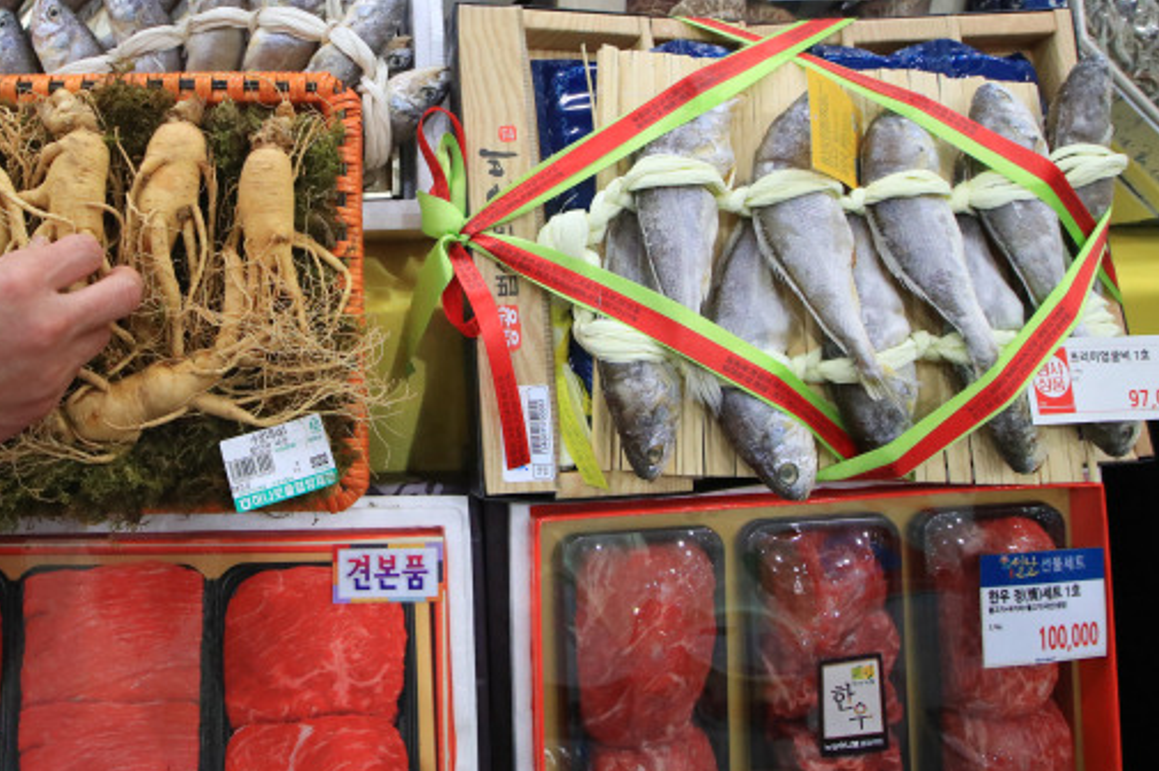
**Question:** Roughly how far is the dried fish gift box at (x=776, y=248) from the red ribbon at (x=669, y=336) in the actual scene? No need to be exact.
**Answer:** ~4 inches

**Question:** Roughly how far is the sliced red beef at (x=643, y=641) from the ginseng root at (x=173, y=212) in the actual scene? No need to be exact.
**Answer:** ~16 inches

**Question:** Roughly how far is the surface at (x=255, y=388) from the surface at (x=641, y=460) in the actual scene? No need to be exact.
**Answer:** ~9 inches

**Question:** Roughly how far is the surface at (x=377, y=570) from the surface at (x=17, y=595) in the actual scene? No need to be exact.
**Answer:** ~9 inches

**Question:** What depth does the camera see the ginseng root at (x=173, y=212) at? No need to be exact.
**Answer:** ~23 inches

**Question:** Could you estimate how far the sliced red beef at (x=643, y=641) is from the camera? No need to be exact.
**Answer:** ~25 inches

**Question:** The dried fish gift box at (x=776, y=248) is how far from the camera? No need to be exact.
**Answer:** ~25 inches

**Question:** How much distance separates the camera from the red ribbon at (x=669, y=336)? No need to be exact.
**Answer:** ~23 inches

